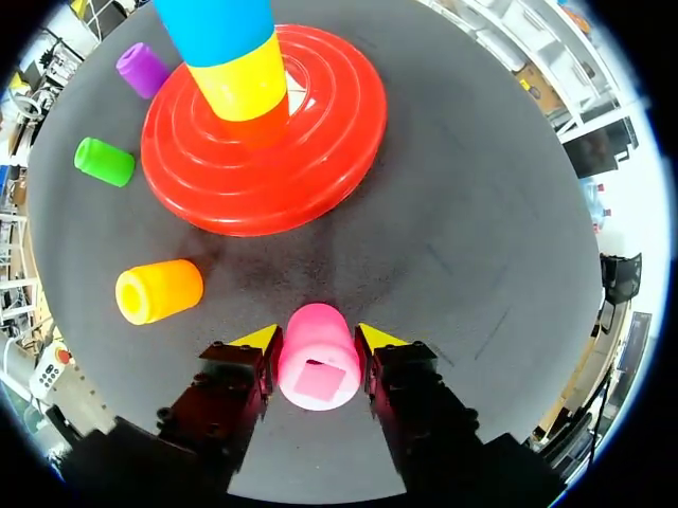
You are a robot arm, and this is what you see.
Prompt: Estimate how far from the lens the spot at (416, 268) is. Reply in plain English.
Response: The camera's distance to the spot at (416, 268) comes out to 0.129 m.

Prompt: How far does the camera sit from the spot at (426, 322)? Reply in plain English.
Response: From where the picture was taken, the spot at (426, 322) is about 0.128 m away.

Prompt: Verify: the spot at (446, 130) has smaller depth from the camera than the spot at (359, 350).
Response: no

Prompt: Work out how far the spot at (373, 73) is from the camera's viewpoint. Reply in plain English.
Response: The spot at (373, 73) sits 0.107 m from the camera.

